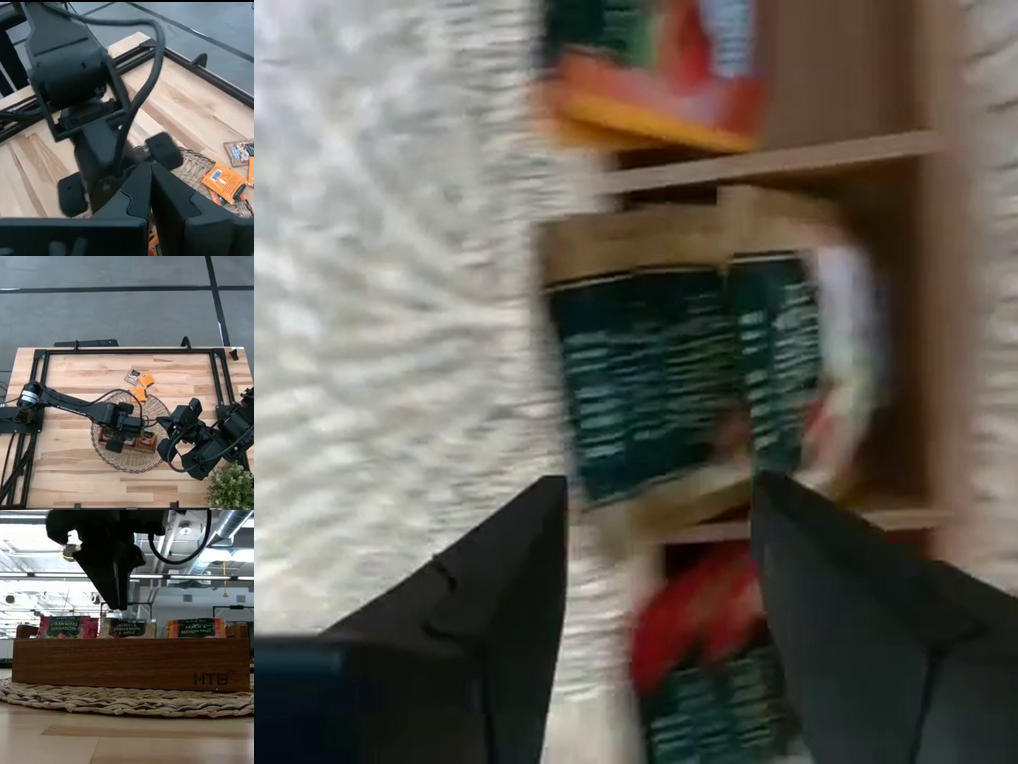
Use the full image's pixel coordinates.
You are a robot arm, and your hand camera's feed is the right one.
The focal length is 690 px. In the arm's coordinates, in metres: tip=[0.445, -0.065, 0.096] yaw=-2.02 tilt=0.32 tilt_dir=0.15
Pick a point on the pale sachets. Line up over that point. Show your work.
Pale sachets: pixel (660, 372)
Where the gripper would land: (680, 470)
Gap right in the picture ≈ -0.004 m
Gap up in the picture ≈ 0.020 m
Picture right, in the arm's axes = (cos(yaw), sin(yaw)) = (cos(-2.02), sin(-2.02)) = (-0.434, -0.901)
Picture up, in the arm's axes = (-sin(yaw), cos(yaw)) = (0.901, -0.434)
Move = gap right * picture right + gap up * picture up = -0.004 * (-0.434, -0.901) + 0.020 * (0.901, -0.434) = (0.020, -0.005) m
Goal = tip + move = (0.445, -0.065) + (0.020, -0.005) = (0.465, -0.070) m
Distance to move = sqrt(0.020^2 + (-0.005)^2) = 0.021 m
Lined up before the move (within 0.02 m)? 0.021 >= 0.02, so no
